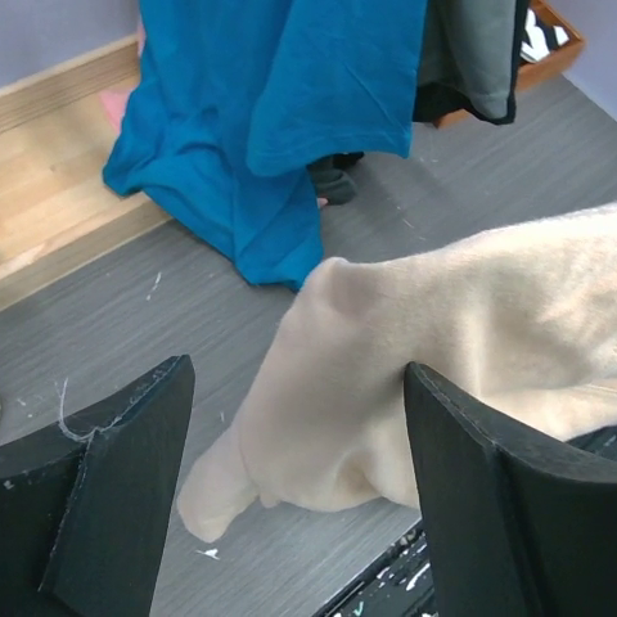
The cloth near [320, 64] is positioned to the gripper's right.
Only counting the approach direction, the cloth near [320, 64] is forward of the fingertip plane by 0.260 m.
